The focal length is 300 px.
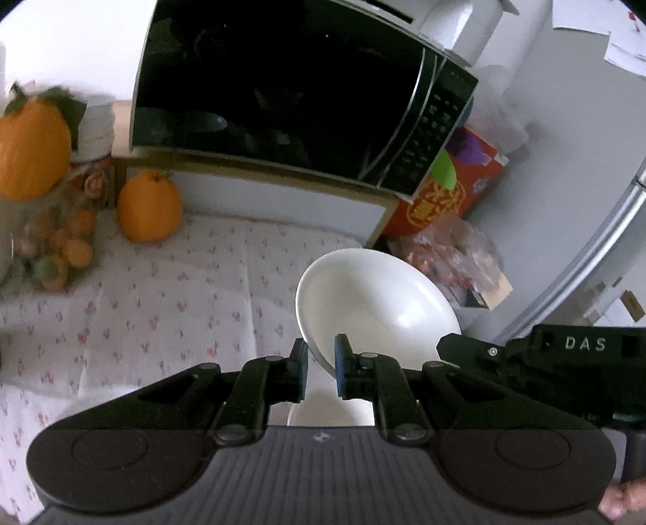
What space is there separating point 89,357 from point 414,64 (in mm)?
519

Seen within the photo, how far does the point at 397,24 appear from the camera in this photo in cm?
26.8

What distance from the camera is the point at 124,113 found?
45.0cm

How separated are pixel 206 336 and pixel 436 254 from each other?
0.534 m

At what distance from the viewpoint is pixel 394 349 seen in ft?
0.626

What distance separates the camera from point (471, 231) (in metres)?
0.650

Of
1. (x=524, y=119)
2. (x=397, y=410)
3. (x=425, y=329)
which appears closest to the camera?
(x=397, y=410)

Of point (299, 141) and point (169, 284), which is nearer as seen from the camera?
point (169, 284)

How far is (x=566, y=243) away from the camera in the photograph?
1.737 ft

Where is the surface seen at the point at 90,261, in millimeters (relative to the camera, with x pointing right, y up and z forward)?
(-280, 14, 288)

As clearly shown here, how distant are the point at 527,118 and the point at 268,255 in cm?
66.8

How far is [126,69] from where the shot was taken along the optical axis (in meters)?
0.441

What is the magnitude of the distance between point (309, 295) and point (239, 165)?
338 millimetres

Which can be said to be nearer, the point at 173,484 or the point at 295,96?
the point at 173,484

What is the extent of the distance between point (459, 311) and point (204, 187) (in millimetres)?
631

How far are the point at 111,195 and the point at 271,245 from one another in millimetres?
274

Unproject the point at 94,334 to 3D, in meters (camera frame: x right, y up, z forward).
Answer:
(-0.242, -0.067, 0.251)

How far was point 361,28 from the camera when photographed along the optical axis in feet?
0.876

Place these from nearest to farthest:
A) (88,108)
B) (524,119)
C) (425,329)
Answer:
(425,329)
(88,108)
(524,119)

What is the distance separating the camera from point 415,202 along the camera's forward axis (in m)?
0.694

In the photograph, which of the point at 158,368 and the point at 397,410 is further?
the point at 158,368

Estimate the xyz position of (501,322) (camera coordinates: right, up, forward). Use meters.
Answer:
(0.497, -0.135, 0.699)

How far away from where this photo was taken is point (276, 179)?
461 millimetres
